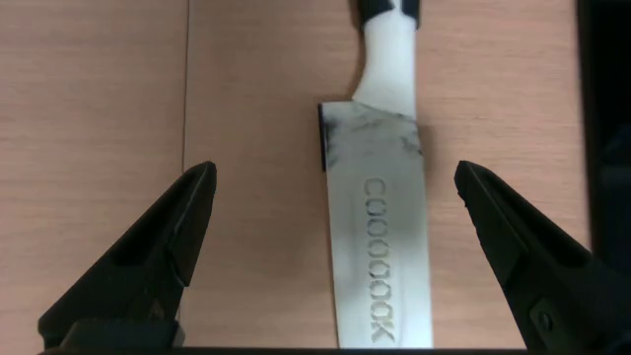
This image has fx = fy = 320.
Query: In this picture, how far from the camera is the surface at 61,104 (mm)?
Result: 166
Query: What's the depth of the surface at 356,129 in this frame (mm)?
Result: 165
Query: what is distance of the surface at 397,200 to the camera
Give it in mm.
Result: 163
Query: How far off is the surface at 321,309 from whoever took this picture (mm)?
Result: 163
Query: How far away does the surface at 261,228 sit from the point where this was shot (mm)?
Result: 166
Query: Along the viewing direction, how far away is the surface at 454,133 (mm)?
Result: 183
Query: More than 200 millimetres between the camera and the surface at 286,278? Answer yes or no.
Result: no
